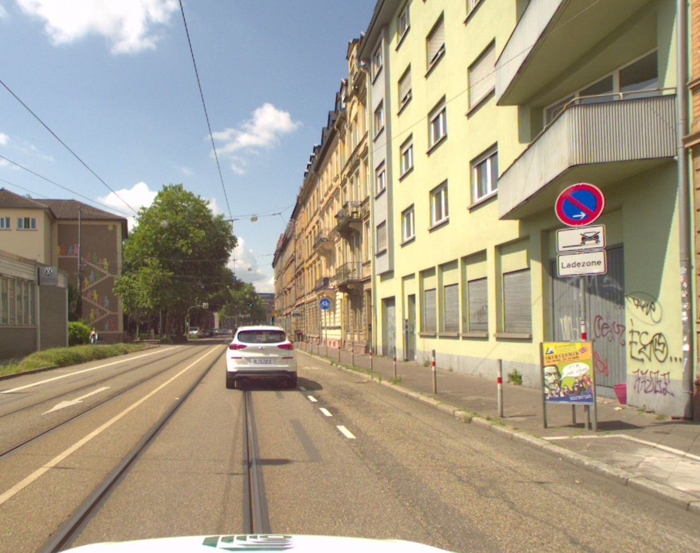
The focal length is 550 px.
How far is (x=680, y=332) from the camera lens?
9.63 m

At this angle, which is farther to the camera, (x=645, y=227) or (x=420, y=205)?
(x=420, y=205)

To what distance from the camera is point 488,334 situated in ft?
52.4

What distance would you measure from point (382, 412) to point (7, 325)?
26.2 m

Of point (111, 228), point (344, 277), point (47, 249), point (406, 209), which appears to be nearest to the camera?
point (406, 209)

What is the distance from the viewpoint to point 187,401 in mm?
11089

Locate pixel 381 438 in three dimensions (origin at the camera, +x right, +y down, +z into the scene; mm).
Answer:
(376, 2246, 7757)

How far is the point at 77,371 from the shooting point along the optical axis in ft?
61.7

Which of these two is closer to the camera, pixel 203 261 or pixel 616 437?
pixel 616 437

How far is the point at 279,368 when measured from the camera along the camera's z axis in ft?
43.2

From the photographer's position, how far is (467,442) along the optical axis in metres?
7.71

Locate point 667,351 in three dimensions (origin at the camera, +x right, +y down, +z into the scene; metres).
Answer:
(4.87, 1.23, 9.86)

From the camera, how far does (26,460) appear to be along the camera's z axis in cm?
562

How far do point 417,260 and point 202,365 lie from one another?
379 inches

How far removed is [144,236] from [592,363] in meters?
49.0

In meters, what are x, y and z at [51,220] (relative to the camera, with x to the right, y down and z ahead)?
(-33.15, -6.32, 56.23)

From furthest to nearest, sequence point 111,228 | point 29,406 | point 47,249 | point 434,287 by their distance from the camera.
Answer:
point 111,228 → point 47,249 → point 434,287 → point 29,406

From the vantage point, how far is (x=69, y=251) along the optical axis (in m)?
56.7

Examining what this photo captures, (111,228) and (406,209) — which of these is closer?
(406,209)

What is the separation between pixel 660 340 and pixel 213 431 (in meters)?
7.34

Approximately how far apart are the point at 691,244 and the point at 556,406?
325 cm

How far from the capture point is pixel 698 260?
30.8ft

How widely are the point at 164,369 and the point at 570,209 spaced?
1560 cm
